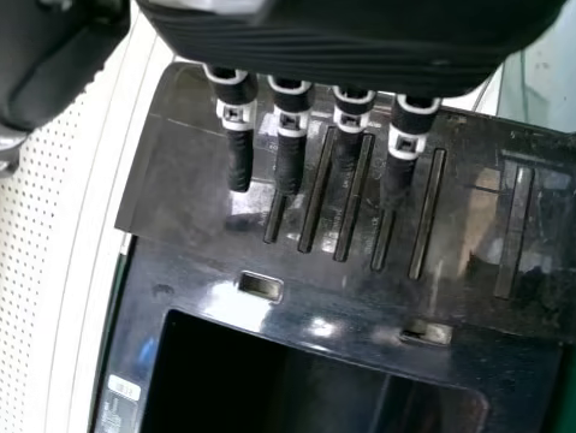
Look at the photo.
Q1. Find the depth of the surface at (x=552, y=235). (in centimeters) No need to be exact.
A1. 20 cm

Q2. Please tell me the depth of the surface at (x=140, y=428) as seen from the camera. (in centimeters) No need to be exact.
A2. 26 cm

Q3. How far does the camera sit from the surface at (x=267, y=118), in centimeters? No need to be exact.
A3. 23 cm

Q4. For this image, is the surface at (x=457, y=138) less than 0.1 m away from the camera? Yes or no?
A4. no

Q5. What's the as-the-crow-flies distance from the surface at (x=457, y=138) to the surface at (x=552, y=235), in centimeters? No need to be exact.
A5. 7 cm

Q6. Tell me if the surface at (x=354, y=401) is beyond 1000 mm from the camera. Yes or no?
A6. no

